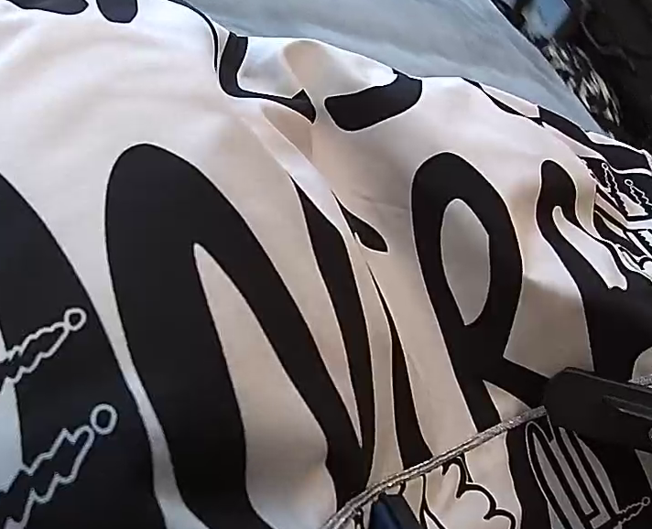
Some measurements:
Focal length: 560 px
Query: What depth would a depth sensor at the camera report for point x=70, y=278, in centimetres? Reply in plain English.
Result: Point x=70, y=278 sits 7.6 centimeters from the camera.
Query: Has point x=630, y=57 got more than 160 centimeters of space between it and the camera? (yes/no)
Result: no
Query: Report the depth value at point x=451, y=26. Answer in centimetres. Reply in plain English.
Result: The distance from the camera to point x=451, y=26 is 69.0 centimeters.
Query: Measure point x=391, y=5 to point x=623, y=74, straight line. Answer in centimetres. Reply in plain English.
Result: The direct distance between point x=391, y=5 and point x=623, y=74 works out to 55.9 centimeters.
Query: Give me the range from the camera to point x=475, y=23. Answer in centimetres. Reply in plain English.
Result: Seen from the camera, point x=475, y=23 lies at a depth of 75.0 centimeters.
